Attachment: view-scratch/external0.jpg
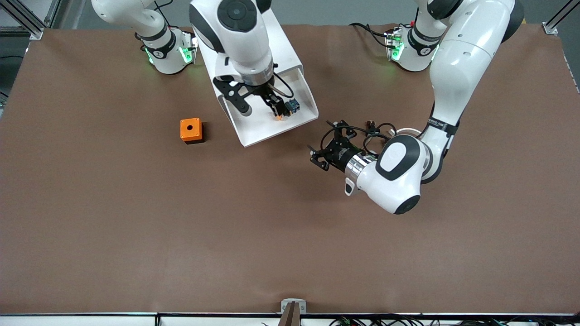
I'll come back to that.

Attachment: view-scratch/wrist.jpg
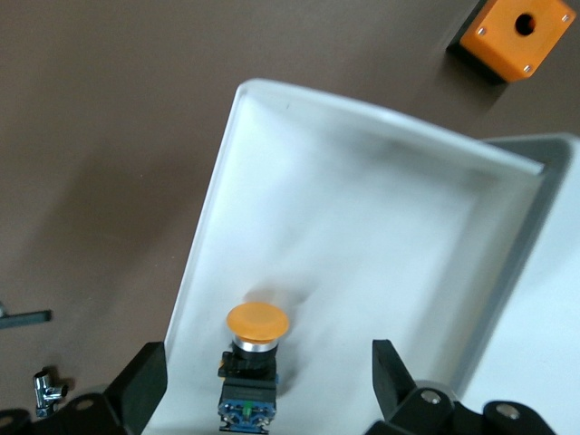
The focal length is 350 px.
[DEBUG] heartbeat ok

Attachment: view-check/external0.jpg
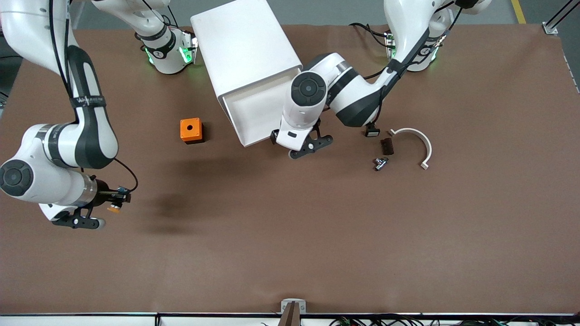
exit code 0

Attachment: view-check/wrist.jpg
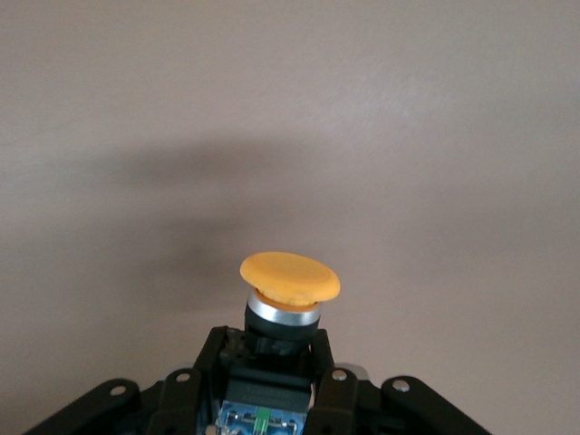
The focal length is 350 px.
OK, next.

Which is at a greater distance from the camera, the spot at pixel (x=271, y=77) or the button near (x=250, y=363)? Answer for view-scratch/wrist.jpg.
From the camera's viewpoint, the farther of the spot at pixel (x=271, y=77) and the button near (x=250, y=363) is the spot at pixel (x=271, y=77).
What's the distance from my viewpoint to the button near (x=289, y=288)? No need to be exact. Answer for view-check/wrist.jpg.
The distance from the camera to the button near (x=289, y=288) is 13 centimetres.
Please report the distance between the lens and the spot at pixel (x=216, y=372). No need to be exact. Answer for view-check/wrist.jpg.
The spot at pixel (x=216, y=372) has a depth from the camera of 13 centimetres.
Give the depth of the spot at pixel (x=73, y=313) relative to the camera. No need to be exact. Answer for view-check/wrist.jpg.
The camera is separated from the spot at pixel (x=73, y=313) by 31 centimetres.
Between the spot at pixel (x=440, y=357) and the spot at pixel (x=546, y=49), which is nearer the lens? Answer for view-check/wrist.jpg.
For the spot at pixel (x=546, y=49) versus the spot at pixel (x=440, y=357), closer to the camera is the spot at pixel (x=546, y=49).
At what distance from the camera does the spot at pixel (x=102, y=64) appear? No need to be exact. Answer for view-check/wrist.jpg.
The spot at pixel (x=102, y=64) is at a depth of 26 centimetres.
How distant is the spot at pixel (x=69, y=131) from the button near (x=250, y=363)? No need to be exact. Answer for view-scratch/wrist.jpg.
distance from the button near (x=250, y=363) to the spot at pixel (x=69, y=131) is roughly 36 centimetres
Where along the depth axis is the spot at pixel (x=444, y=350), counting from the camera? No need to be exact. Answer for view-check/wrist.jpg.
The spot at pixel (x=444, y=350) appears at a camera distance of 32 centimetres.
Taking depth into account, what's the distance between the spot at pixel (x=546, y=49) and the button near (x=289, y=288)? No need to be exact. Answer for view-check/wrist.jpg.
The spot at pixel (x=546, y=49) and the button near (x=289, y=288) are 28 centimetres apart.
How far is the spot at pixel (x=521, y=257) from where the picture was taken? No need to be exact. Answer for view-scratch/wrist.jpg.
From the lens, the spot at pixel (x=521, y=257) is about 19 centimetres away.
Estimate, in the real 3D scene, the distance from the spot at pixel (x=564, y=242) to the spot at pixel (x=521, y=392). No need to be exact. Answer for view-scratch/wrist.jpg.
The distance separating the spot at pixel (x=564, y=242) and the spot at pixel (x=521, y=392) is roughly 9 centimetres.
